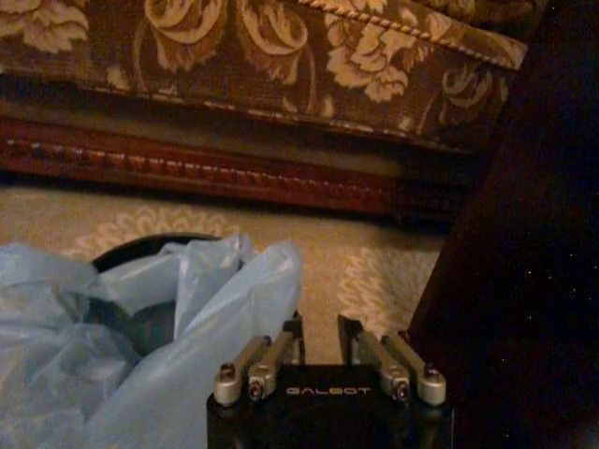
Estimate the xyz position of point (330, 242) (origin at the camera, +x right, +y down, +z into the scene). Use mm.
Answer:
(82, 27, 879)

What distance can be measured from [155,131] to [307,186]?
37.3 cm

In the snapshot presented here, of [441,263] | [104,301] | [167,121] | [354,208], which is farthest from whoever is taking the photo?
[354,208]

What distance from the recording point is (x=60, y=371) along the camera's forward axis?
0.686 feet

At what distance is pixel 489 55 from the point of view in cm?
69.8

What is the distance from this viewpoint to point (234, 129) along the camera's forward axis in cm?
71.2

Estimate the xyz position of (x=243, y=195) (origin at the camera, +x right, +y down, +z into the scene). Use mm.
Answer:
(-149, -67, 774)

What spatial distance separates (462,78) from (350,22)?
0.952ft

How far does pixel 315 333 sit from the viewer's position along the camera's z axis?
0.647 meters

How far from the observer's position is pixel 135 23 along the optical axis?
0.515 meters

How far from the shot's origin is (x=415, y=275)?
0.867m

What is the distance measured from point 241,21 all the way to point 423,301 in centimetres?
50.5

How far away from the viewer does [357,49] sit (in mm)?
611

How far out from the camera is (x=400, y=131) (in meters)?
0.690

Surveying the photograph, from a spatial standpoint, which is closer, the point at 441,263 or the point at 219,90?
the point at 441,263

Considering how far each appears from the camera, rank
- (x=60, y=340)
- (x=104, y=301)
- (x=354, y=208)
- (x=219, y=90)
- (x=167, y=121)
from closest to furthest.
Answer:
(x=60, y=340)
(x=104, y=301)
(x=219, y=90)
(x=167, y=121)
(x=354, y=208)

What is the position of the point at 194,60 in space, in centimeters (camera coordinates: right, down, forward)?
(-19.7, -23.3, 55.3)

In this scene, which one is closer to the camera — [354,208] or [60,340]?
[60,340]

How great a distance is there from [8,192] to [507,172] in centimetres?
102.6

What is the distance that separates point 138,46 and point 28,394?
1.553ft

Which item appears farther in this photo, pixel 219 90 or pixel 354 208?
pixel 354 208

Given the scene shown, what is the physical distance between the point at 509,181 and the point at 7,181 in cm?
105.4

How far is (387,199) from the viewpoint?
0.875 m
